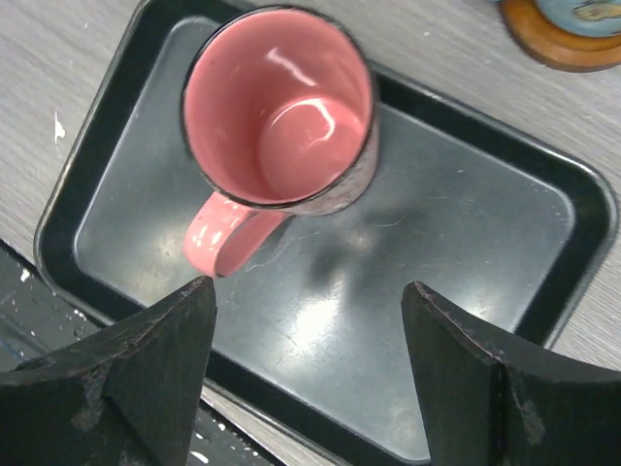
How far into the scene is point [26, 64], counting from the camera in cm?
Answer:
33.0 centimeters
So how far away from us is point [554, 166] in this picture in cm?
Answer:
25.8 centimeters
What's the distance from my viewpoint to point [277, 349] in cm?
Answer:
29.9 centimeters
